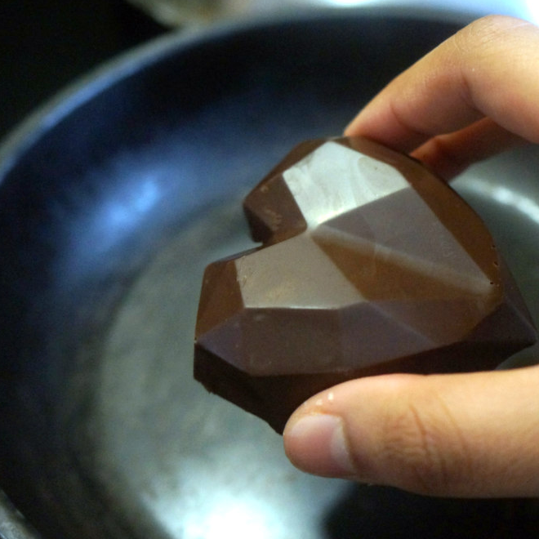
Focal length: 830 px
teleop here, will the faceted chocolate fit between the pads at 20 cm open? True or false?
True
